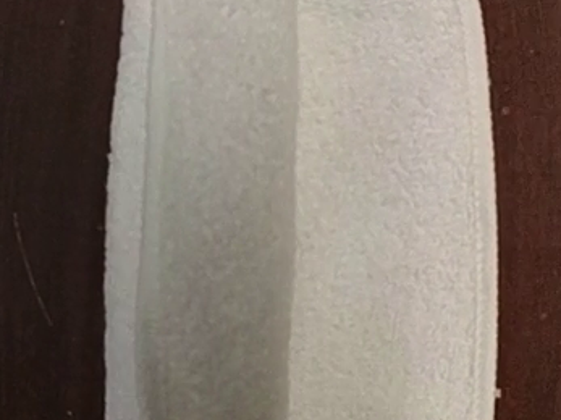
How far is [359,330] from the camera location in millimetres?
151

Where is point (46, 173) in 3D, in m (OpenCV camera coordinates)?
(-0.098, -0.017, 0.215)

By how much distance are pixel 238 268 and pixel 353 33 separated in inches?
3.13

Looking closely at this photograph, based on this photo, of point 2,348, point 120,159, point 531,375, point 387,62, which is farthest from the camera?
point 2,348

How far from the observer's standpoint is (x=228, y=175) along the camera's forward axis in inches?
6.46

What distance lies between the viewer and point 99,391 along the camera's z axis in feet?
0.63

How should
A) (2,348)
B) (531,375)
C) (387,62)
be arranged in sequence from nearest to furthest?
(531,375) < (387,62) < (2,348)

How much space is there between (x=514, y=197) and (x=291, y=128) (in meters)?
0.07

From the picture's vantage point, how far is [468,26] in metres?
0.15

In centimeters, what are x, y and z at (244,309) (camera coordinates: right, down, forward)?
(-1.0, 2.9, 15.5)

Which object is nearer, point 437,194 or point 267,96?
point 437,194

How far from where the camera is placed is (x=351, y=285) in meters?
0.15

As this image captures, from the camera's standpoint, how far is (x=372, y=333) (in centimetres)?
14.9

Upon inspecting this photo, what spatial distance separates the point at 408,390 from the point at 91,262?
0.13 metres

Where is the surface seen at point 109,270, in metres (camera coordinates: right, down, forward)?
(-0.064, 0.022, 0.194)

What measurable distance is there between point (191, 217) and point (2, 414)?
145mm

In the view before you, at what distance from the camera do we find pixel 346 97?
0.16 m

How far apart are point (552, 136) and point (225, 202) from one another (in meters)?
0.10

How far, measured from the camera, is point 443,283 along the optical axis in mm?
143

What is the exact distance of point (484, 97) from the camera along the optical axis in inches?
5.65

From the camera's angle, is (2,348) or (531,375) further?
(2,348)

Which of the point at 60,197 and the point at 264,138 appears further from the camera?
the point at 60,197

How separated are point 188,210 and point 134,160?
0.04m
